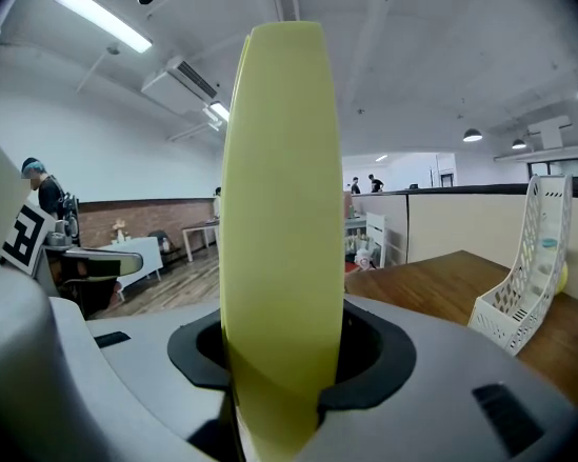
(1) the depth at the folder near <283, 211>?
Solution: The folder near <283, 211> sits about 6.4 centimeters away.
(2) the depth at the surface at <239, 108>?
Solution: The surface at <239, 108> sits about 6.3 centimeters away.
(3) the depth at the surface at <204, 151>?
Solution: The surface at <204, 151> sits about 395.5 centimeters away.
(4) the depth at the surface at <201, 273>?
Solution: The surface at <201, 273> sits about 255.6 centimeters away.
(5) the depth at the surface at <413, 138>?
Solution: The surface at <413, 138> sits about 304.9 centimeters away.
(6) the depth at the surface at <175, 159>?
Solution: The surface at <175, 159> sits about 301.1 centimeters away.
